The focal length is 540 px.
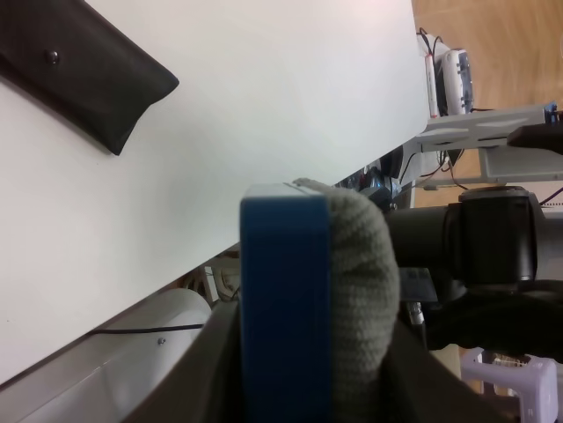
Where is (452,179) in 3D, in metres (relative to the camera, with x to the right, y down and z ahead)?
(0.522, -0.103, 1.672)

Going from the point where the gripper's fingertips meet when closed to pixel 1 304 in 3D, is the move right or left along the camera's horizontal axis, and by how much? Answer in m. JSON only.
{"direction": "left", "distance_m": 0.179}

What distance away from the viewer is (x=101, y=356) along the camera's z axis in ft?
1.88

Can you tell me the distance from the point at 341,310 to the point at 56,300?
0.32m

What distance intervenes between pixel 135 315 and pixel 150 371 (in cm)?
6.7

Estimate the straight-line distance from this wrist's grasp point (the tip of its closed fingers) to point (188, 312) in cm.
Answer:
56.9

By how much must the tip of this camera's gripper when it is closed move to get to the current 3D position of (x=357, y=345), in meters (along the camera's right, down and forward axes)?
(0.008, -0.006, -0.032)

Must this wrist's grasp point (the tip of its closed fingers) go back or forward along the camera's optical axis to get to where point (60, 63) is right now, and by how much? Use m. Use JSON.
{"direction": "forward", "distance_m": 0.221}

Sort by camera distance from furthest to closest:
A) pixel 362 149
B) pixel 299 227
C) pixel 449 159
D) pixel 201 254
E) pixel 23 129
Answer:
pixel 449 159
pixel 362 149
pixel 201 254
pixel 23 129
pixel 299 227

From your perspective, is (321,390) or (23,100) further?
(23,100)

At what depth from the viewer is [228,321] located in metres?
0.10

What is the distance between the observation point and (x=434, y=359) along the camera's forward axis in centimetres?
9.0

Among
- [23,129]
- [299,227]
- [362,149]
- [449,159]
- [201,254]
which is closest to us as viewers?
[299,227]

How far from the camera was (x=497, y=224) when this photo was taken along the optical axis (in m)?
0.42

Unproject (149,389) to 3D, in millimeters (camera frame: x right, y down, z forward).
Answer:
(-154, 202, 620)

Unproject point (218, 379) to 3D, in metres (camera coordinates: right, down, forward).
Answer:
(-0.010, 0.026, 0.086)

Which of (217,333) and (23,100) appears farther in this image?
(23,100)

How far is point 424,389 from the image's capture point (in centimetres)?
8.1

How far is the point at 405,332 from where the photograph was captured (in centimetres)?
9.9

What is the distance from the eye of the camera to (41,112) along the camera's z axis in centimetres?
35.8

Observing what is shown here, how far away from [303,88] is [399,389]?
0.54 metres

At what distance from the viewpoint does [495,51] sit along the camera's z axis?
3.42 meters

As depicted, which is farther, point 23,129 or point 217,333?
point 23,129

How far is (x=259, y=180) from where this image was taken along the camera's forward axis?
1.752 ft

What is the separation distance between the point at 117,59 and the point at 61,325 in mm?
183

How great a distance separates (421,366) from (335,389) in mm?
14

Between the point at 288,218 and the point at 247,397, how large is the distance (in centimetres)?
3.0
